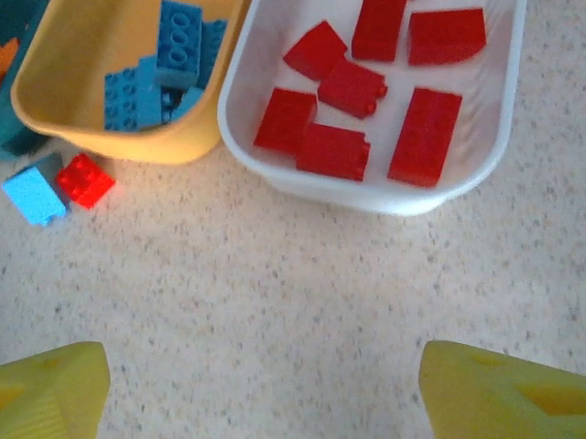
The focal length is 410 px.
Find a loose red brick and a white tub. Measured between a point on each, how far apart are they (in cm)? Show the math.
Loose red brick: pixel (85, 180), depth ≈ 31.1 cm
White tub: pixel (379, 192), depth ≈ 21.2 cm
Offset in the image plane ≈ 19.7 cm
Depth offset = 31.1 − 21.2 = 9.9 cm
Distance = √(offset in the image plane² + depth offset²) = √(19.7² + 9.9²) = 22.0 cm
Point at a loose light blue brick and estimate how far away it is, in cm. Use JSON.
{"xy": [33, 194], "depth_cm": 30.7}
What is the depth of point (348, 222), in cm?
27.7
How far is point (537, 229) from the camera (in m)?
0.250
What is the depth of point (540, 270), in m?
0.243
